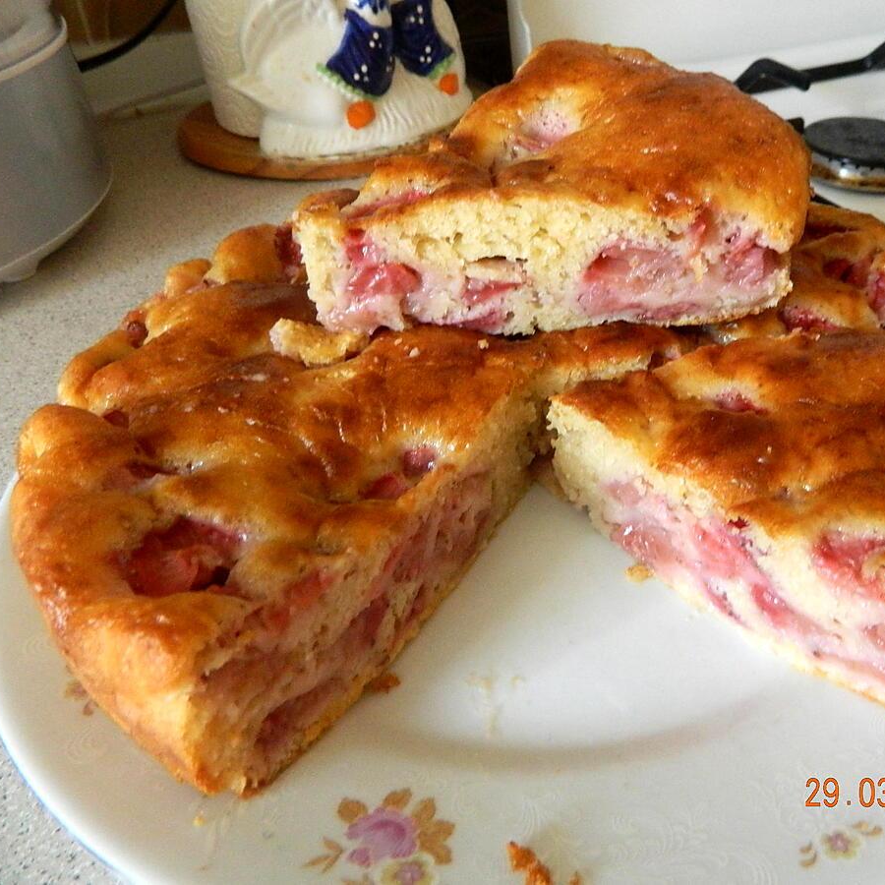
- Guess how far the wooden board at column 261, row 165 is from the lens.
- 72.3 cm
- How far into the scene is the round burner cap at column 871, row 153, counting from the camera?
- 66.0 cm
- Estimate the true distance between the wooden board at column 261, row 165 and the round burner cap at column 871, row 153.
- 31.1 cm
